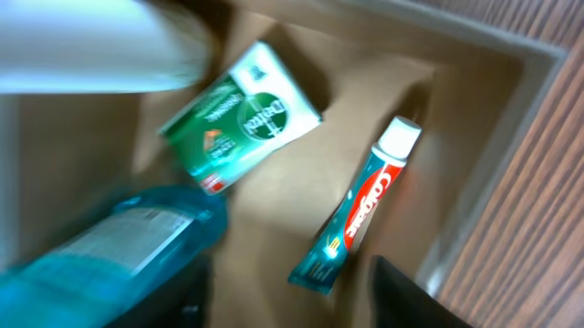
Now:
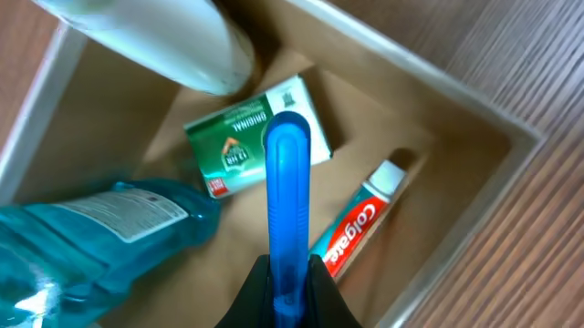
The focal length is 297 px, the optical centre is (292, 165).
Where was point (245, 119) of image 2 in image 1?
[216, 108]
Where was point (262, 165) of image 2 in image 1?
[252, 149]
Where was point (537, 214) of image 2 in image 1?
[560, 120]
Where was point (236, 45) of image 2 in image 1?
[176, 30]
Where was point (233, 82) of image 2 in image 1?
[189, 71]
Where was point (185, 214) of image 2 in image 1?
[187, 222]
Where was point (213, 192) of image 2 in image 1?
[209, 190]
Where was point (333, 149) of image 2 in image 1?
[321, 112]
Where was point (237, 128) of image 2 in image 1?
[212, 118]
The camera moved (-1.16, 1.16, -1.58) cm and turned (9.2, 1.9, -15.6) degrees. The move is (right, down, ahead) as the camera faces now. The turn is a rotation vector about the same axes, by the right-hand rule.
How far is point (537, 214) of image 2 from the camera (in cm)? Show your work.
Match in image 1: (560, 120)
Lens distortion: small
With the camera's turn undone = (560, 120) rotated by (-9.2, -1.9, 15.6) degrees = (541, 239)
Shift in y = 239 - 214 = 25 px
Pixels from centre = 239 - 165 = 74 px
Depth = (focal length × move down - pixels from centre × move ahead) / shift = (297 × 1.16 - 74 × (-1.58)) / 25 = (344.52 - (-116.92)) / 25 = 461.44 / 25 = 18.5 cm
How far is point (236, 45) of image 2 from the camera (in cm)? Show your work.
Match in image 1: (176, 30)
Lens distortion: small
With the camera's turn undone = (176, 30) rotated by (-9.2, -1.9, 15.6) degrees = (205, 57)
Shift in x = 205 - 236 = -31 px
Pixels from centre = 205 - 292 = -87 px
Depth = (focal length × move right - pixels from centre × move ahead) / shift = (297 × (-1.16) - (-87) × (-1.58)) / (-31) = (-344.52 - 137.46) / (-31) = -481.98 / (-31) = 15.5 cm
